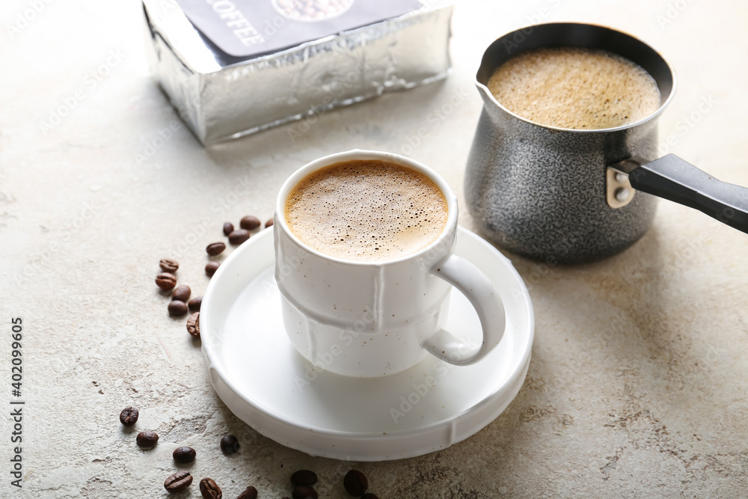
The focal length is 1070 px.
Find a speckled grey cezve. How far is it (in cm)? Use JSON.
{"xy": [556, 161], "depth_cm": 51.7}
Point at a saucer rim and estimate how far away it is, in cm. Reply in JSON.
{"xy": [348, 435], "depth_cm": 45.4}
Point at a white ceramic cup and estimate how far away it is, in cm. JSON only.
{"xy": [378, 295], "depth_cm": 44.6}
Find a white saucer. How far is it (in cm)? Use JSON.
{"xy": [357, 401], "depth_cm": 47.7}
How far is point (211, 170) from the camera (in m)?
0.625
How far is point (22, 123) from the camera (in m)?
0.647
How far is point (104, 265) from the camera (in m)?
0.559
